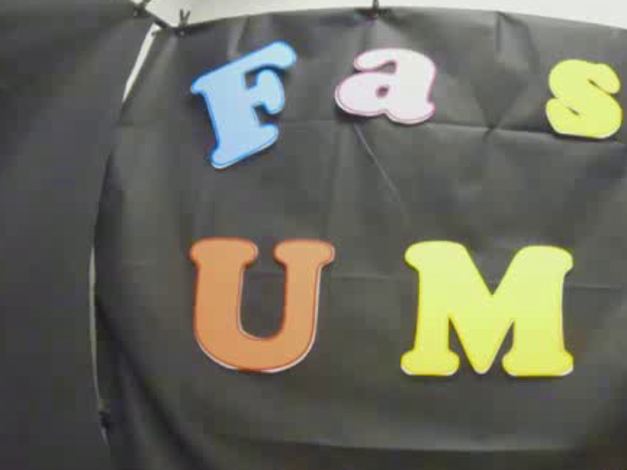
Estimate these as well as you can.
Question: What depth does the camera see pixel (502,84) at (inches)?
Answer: Around 42 in.

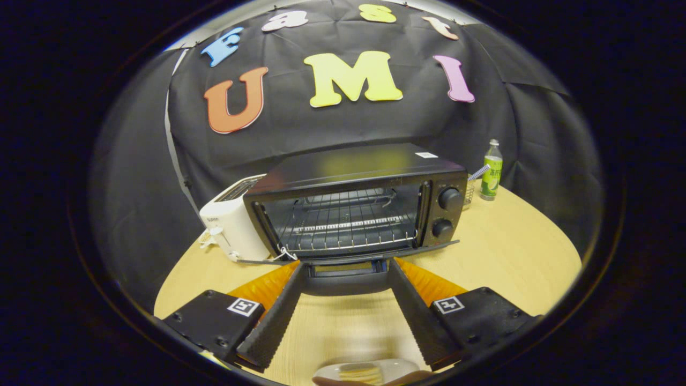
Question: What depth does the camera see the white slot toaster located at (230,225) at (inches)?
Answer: Around 10 in.

